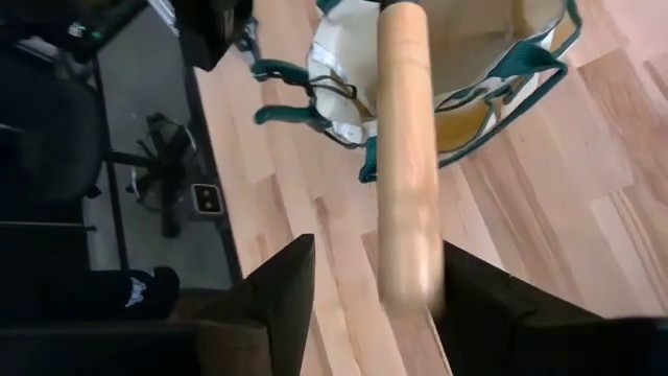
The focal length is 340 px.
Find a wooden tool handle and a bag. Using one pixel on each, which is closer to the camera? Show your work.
Wooden tool handle: at (409, 236), depth: about 8.1 cm
Bag: at (487, 83), depth: about 22.5 cm
Comparison: 8.1 < 22.5
Answer: wooden tool handle
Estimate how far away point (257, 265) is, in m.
0.46
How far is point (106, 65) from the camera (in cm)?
232.4
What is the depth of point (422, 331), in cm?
35.7
